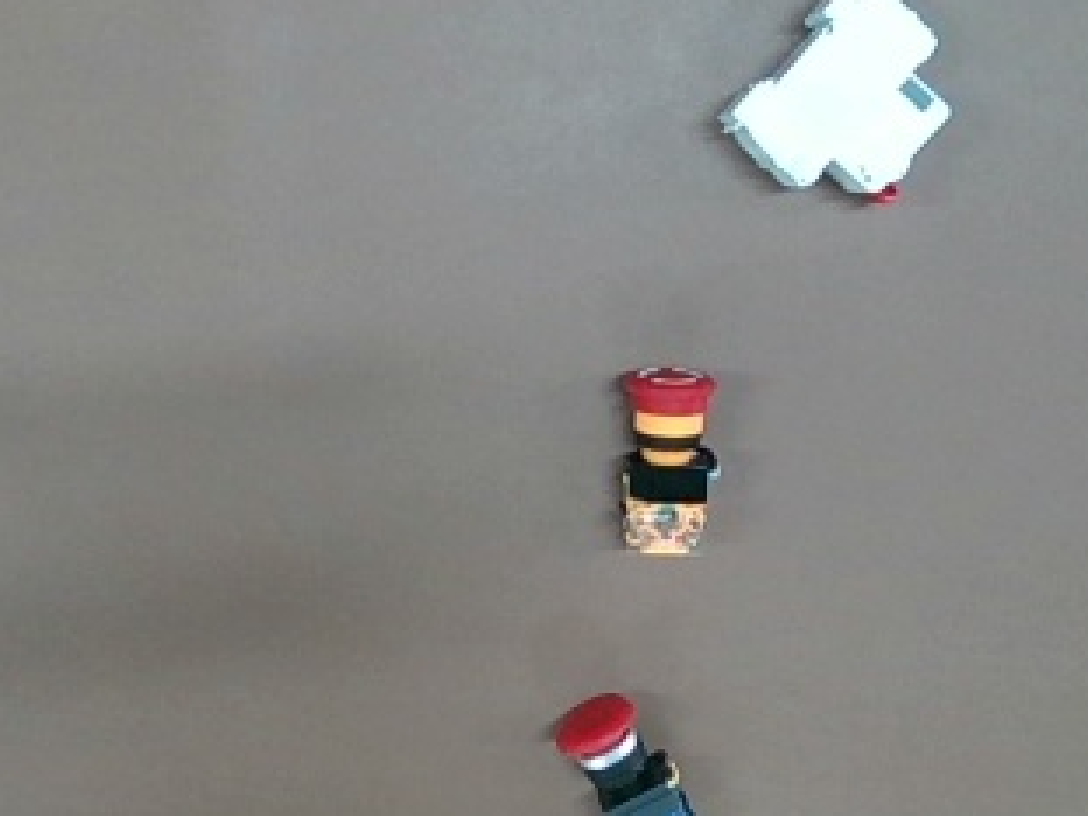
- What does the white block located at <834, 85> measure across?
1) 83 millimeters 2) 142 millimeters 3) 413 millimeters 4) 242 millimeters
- 1
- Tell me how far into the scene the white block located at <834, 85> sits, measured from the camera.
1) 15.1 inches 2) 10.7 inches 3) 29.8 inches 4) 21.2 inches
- 4
